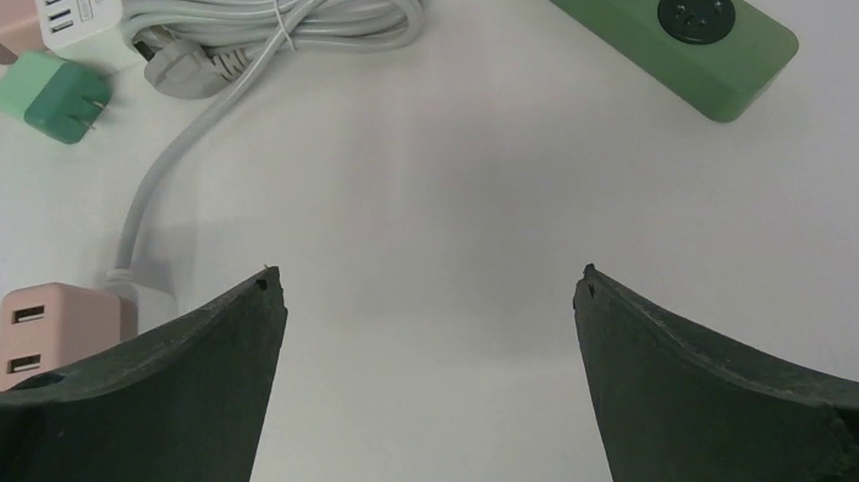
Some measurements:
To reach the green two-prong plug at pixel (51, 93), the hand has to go left.
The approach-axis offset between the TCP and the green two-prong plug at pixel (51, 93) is 0.153 m.
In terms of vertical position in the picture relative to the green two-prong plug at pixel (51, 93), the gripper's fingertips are further down.
